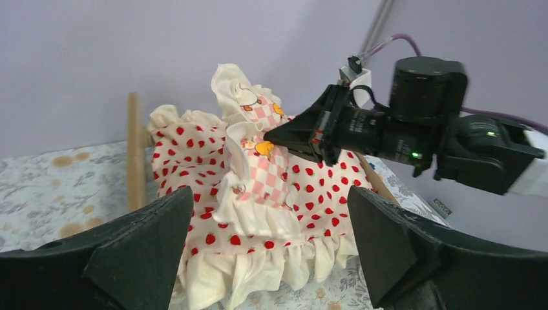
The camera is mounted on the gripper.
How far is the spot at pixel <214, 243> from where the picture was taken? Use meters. The spot at pixel <214, 243> sits about 0.404 meters away.
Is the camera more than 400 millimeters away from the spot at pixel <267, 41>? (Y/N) Y
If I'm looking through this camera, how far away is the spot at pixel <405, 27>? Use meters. Roughly 0.830 meters.
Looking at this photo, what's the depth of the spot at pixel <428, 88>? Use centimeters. 26.4 centimeters, roughly.
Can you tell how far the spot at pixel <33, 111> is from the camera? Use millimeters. Depth: 577 millimeters.
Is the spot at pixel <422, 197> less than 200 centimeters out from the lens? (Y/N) Y
